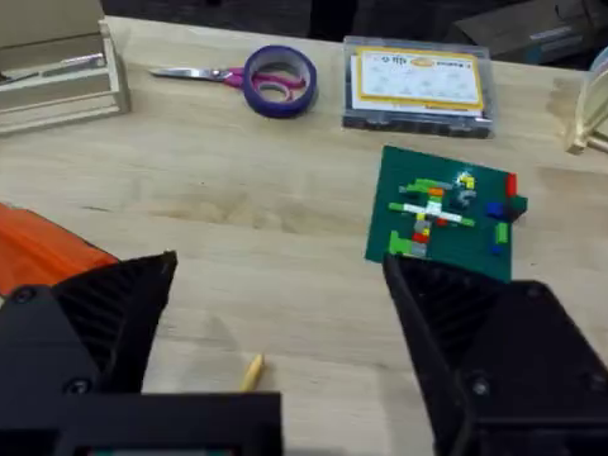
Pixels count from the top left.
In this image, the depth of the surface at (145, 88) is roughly 0.603 m.
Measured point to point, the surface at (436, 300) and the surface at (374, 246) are 0.382 m apart.
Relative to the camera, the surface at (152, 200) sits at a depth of 0.530 m.
